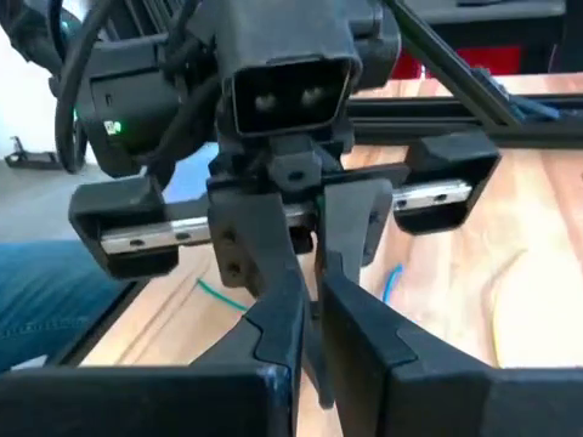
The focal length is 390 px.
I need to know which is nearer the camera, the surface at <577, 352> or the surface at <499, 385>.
The surface at <499, 385>.
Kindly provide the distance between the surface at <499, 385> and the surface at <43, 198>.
260.1 cm.
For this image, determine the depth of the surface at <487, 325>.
20.1 cm.
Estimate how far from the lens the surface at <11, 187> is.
237.6 cm.
